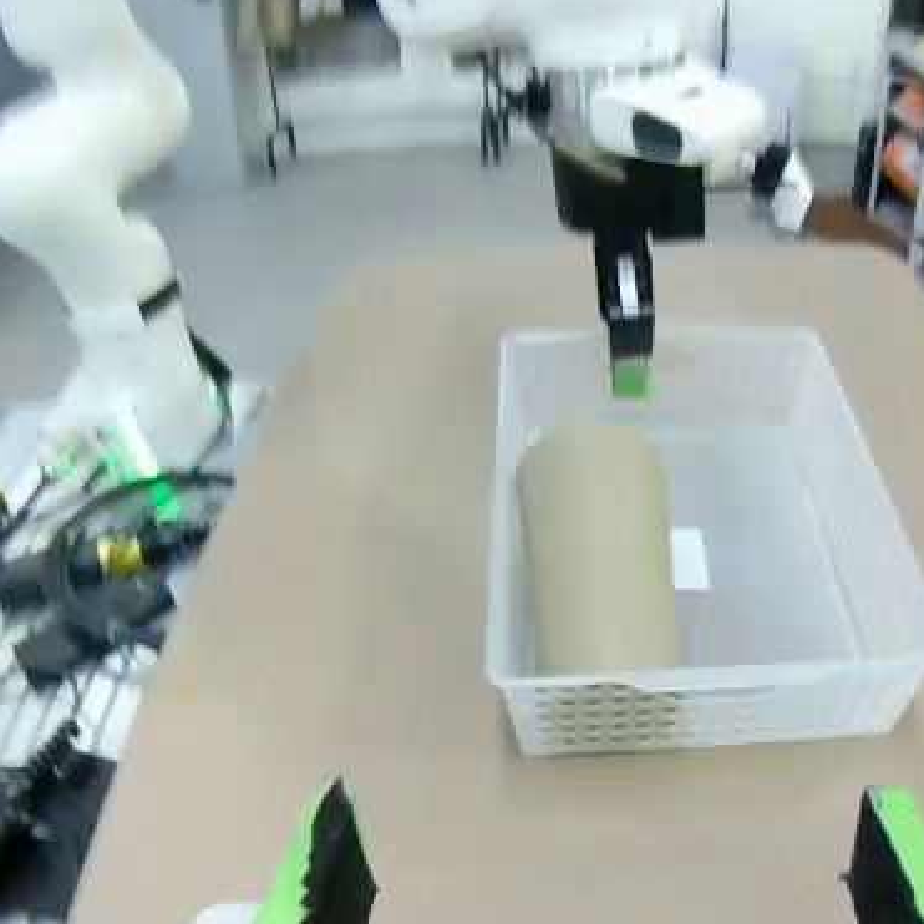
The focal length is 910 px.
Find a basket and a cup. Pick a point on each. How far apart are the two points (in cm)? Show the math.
Basket: pixel (721, 706), depth ≈ 41.4 cm
Cup: pixel (596, 549), depth ≈ 44.0 cm
Gap in the image plane ≈ 9.3 cm
Depth gap = 44.0 - 41.4 = 2.6 cm
Straight-line distance = √(gap in the image plane² + depth gap²) = √(9.3² + 2.6²) = 9.7 cm
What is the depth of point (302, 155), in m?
3.848
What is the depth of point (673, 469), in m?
0.614
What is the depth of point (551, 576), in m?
0.443
